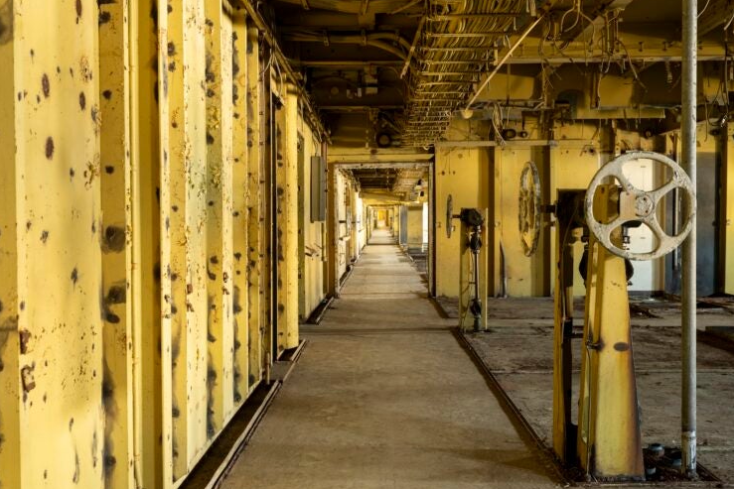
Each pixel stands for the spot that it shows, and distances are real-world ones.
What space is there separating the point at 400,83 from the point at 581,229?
5141mm

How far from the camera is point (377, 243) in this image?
111 ft

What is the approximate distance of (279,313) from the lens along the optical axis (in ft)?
17.4

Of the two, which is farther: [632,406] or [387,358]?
[387,358]

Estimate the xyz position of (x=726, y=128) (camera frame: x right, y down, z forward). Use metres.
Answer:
(5.42, -1.75, 8.65)

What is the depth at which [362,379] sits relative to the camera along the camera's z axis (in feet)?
14.8

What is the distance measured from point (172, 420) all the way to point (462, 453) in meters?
1.49

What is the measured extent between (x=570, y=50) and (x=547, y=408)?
12.5ft

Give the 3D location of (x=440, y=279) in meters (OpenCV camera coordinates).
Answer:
(1.20, 0.57, 9.36)

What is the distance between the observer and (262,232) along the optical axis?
4233mm

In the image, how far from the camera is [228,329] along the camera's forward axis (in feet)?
11.0

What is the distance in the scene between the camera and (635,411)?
2.63 m

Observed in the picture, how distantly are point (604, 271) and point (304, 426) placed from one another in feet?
6.40

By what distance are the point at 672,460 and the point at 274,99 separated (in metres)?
3.98

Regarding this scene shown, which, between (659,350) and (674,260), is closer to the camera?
(659,350)

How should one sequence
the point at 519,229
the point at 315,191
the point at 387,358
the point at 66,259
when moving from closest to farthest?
the point at 66,259, the point at 387,358, the point at 315,191, the point at 519,229

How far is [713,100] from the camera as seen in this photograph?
686 cm

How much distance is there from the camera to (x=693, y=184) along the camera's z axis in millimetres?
2609

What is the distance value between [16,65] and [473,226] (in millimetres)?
5282

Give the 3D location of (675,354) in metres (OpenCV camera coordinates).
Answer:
(2.83, 1.01, 5.25)

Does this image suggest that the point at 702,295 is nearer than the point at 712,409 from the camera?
No

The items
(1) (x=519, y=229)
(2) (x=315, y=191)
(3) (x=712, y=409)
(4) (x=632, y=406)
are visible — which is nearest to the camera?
(4) (x=632, y=406)

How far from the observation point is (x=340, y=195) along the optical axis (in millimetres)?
12102
